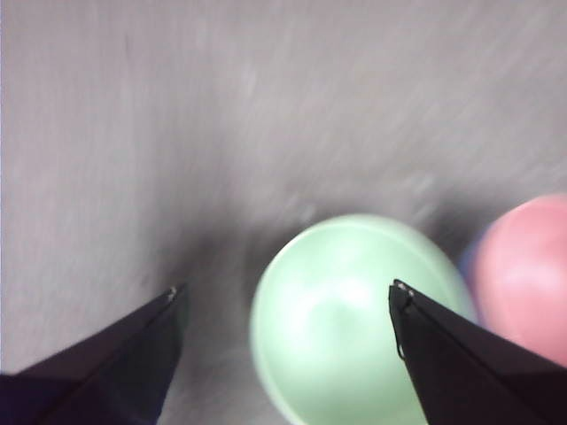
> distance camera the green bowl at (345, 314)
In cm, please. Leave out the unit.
33.4
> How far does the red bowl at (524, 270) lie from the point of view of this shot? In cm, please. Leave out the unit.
32.3
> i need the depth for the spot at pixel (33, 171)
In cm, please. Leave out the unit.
35.8
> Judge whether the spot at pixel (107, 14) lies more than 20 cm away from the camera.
Yes.
